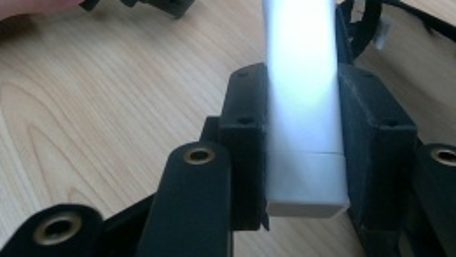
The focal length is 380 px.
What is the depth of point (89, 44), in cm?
26.0
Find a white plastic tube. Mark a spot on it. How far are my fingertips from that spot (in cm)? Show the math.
Where the fingertips would meet: pixel (293, 102), depth ≈ 11.2 cm
White plastic tube: pixel (306, 163), depth ≈ 9.1 cm
Forward = object depth - fingertip depth = 9.1 - 11.2 = -2.1 cm
Right of the fingertips ≈ 0.2 cm
Down from the fingertips ≈ 1.3 cm
Distance = √(forward² + right² + down²) = √((-2.1)² + 0.2² + 1.3²) = 2.5 cm
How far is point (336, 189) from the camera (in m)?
0.089
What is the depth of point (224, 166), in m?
0.069
